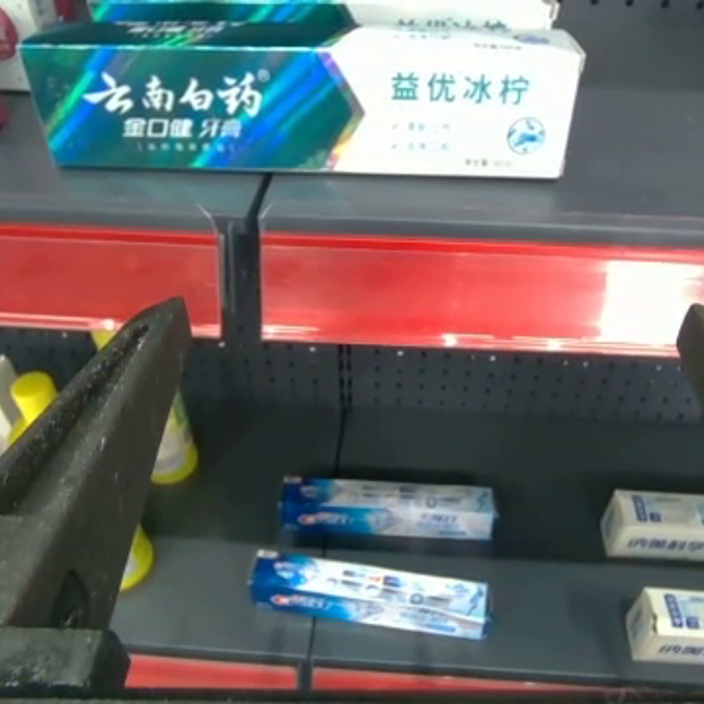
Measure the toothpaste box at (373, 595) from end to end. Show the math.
Physical size ≈ 19.9 cm
Endpoints: (251, 577), (487, 613)
Apparent size = √((487 - 251)² + (613 - 577)²) = 239 px
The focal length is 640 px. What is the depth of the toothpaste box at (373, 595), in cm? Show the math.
Distance from the camera = focal length · physical size / apparent size = 640 · 19.9 / 239 = 53.3 cm
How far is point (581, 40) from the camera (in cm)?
40.2
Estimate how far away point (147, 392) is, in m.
0.11
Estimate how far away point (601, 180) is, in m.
0.27
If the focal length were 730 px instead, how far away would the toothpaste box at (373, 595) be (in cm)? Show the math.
Distance from the camera = focal length · physical size / apparent size = 730 · 19.9 / 239 = 60.8 cm
